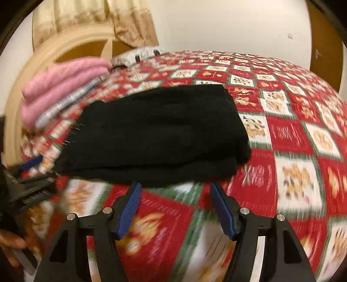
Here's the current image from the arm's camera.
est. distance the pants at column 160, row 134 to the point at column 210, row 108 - 0.06 m
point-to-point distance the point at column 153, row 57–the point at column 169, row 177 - 1.18 m
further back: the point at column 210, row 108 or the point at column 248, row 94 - the point at column 248, row 94
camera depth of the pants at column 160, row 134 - 0.14 m
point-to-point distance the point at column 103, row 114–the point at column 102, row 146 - 0.08 m
